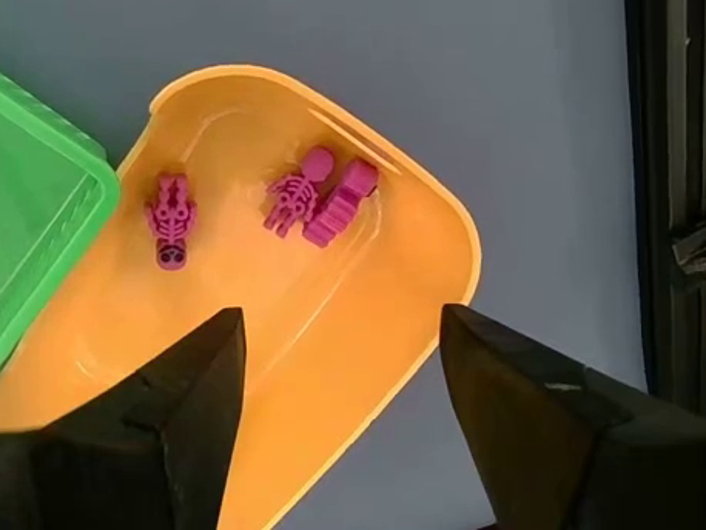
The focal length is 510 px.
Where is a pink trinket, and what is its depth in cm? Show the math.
Location: (170, 213)
Edge pixels: (170, 174), (170, 268)
Size in the image = 268 - 174 = 94 px
True size ≈ 3.3 cm
Distance from the camera = focal length · true size / size in the image = 510 · 3.3 / 94 = 17.9 cm
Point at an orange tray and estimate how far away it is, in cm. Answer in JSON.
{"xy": [342, 301], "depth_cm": 19.8}
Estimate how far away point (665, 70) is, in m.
0.171
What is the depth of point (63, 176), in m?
0.177
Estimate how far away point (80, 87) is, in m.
0.168
